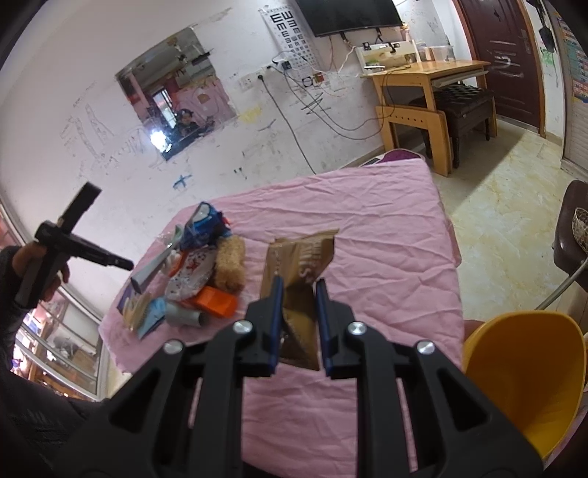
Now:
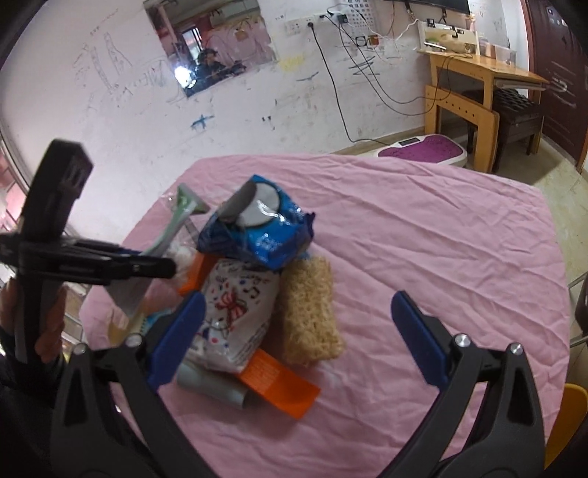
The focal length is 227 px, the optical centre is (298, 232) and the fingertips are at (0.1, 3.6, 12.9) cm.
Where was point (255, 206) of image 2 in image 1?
[198, 214]
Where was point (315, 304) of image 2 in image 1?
[229, 253]
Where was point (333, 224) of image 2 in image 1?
[256, 225]
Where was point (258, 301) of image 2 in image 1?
[205, 260]
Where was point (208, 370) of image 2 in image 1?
[181, 302]
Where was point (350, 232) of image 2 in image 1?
[264, 227]
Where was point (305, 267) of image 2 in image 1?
[226, 240]
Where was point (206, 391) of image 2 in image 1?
[182, 320]
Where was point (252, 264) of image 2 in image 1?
[204, 246]
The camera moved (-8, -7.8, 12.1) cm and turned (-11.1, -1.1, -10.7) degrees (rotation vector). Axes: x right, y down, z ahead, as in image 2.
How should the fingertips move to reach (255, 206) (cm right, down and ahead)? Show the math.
Match in image 1: (198, 214)
Lens distortion: too large to triangulate
Depth ≈ 13.3 cm
Right of the camera = (x - centre x) * depth / focal length = (255 - 298) * 13.3 / 227 = -2.5 cm
Down from the camera = (y - centre y) * depth / focal length = (206 - 232) * 13.3 / 227 = -1.5 cm
From the fingertips = (right, down, depth) - fingertips = (-2.5, -1.5, 13.3) - (0.1, 3.6, 12.9) = (-2.6, -5.1, 0.4) cm
Between the fingers? no
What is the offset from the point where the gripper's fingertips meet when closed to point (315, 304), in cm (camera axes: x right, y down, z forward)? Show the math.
Match in image 1: (229, 253)
Lens distortion: small
Corrected for the turn = (229, 253) rotated by (11.1, 1.1, 10.7) degrees = (235, 196)
Shift in y = 196 - 304 = -108 px
Pixels from centre = 196 - 232 = -36 px
Depth = (focal length * move down - pixels from centre * move ahead) / shift = (227 * (-7.8) - (-36) * 12.1) / (-108) = (-1770.6 - (-435.6)) / (-108) = -1335 / (-108) = 12.4 cm
Right of the camera ≈ 1.0 cm
Down from the camera ≈ 4.1 cm
From the fingertips = (right, down, depth) - fingertips = (1.0, 4.1, 12.4) - (0.1, 3.6, 12.9) = (0.9, 0.5, -0.5) cm
Between the fingers? yes
